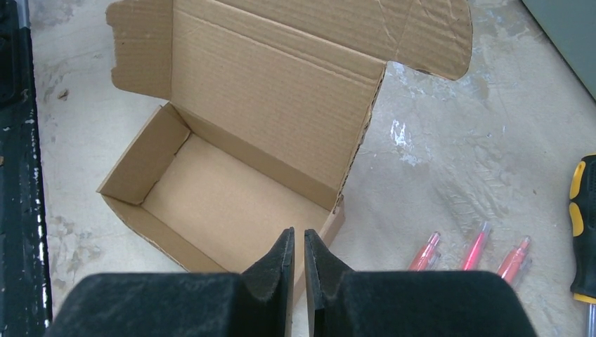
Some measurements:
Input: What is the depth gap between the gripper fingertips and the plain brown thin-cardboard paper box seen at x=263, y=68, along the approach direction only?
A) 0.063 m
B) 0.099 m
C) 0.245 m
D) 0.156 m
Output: B)
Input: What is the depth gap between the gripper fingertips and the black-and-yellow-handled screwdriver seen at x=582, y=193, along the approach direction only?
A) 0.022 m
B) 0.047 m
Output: B)
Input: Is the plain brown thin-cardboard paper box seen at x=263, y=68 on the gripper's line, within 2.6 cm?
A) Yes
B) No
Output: B)
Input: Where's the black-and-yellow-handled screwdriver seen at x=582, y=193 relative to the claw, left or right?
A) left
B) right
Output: B)
